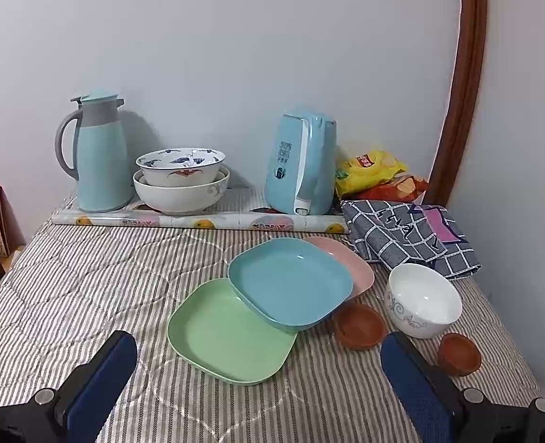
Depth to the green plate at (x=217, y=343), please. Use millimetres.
319 mm
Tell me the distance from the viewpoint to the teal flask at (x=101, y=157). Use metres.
0.490 m
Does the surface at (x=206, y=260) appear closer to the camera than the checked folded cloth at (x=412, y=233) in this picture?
yes
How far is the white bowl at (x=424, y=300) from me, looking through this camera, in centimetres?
39.3 cm
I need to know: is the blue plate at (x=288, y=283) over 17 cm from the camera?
yes
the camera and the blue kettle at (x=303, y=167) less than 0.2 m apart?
no
